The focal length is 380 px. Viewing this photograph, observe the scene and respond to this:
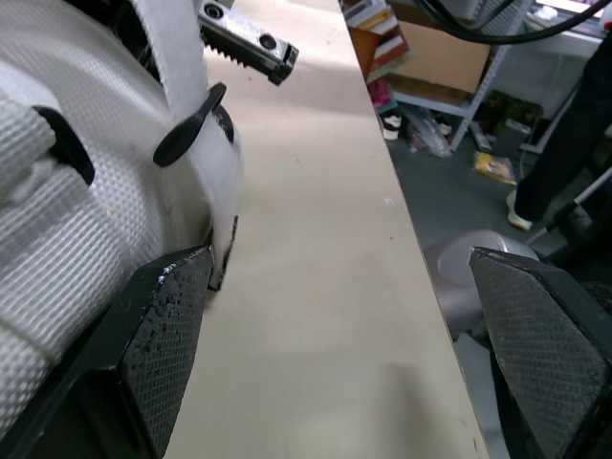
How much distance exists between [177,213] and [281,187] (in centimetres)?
8.1

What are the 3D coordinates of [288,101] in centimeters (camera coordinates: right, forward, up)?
(-1.2, 23.0, 7.8)

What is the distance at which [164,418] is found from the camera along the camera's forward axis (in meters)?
0.070

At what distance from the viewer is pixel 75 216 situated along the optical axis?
0.215 feet

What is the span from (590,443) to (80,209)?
0.313 ft

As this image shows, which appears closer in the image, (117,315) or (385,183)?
(117,315)

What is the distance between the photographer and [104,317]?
2.44 inches

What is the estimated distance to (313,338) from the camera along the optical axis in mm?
122

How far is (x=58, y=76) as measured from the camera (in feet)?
0.257

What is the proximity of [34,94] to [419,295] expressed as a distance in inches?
5.06

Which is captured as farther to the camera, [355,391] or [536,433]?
[355,391]

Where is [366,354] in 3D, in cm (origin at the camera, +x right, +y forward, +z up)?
(1.9, 12.2, -4.0)

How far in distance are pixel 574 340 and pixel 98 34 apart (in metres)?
0.124

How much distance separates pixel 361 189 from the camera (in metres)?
0.182

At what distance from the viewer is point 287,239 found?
5.91 inches

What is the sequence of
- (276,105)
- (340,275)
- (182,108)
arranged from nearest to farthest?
1. (182,108)
2. (340,275)
3. (276,105)

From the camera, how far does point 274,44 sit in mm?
123

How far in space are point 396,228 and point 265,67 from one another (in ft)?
0.283

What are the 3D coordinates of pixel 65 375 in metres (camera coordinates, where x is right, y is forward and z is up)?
(-0.037, 0.056, -0.022)

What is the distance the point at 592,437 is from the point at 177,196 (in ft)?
0.315

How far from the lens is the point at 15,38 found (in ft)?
0.252

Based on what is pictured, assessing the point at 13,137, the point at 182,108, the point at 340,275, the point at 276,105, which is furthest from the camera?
the point at 276,105

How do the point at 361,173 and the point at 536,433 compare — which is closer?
the point at 536,433
